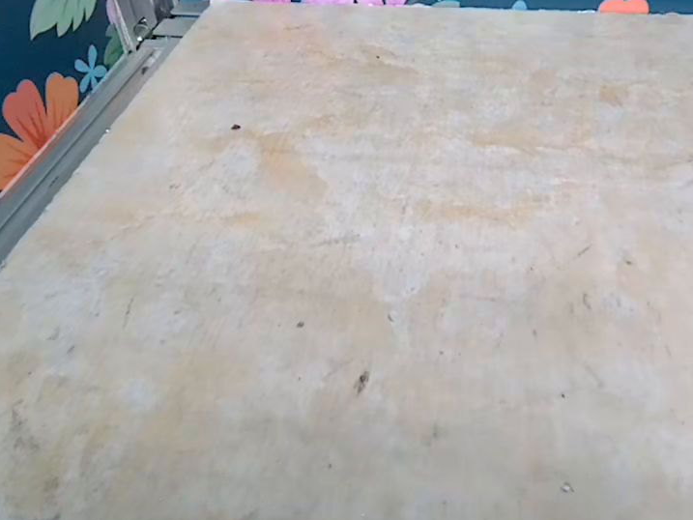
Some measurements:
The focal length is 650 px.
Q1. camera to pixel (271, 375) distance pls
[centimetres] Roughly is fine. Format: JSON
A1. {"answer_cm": 23}

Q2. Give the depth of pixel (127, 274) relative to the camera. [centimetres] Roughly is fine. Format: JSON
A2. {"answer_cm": 27}

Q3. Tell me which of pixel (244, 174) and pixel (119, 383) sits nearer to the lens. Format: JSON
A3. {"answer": "pixel (119, 383)"}

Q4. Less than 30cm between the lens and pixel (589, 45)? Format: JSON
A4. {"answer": false}

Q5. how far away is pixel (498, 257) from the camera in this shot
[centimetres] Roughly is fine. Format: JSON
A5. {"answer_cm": 26}

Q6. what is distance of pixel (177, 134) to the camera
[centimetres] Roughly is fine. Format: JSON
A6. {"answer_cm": 34}

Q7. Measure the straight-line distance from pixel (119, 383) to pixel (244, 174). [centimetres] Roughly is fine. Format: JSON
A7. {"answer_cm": 11}

